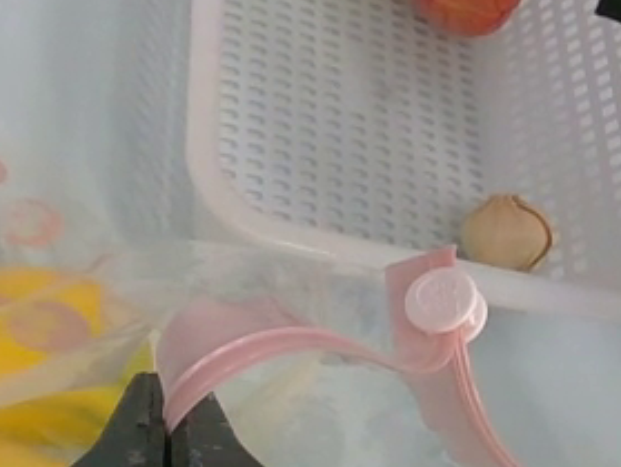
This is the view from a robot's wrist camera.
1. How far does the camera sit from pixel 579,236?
494 millimetres
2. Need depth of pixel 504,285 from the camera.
391 millimetres
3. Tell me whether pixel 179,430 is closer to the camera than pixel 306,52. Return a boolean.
True
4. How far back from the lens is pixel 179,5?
495 millimetres
